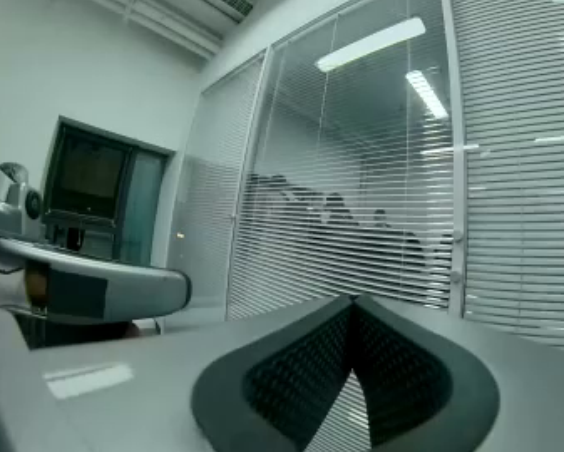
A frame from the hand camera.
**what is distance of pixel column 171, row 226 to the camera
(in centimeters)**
225.1

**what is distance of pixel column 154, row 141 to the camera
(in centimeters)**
251.5

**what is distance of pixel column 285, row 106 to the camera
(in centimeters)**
118.4

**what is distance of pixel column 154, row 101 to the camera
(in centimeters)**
246.4

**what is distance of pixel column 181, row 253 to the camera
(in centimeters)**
195.4

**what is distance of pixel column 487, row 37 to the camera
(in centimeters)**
43.1

